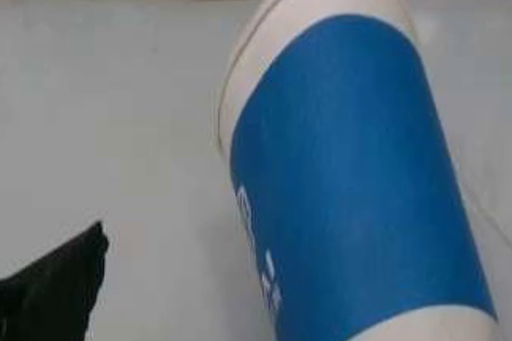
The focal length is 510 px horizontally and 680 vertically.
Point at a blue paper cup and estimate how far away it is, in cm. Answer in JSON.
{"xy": [372, 280], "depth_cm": 12.3}
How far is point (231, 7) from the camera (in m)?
0.377
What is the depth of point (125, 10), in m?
0.399
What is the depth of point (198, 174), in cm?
26.4
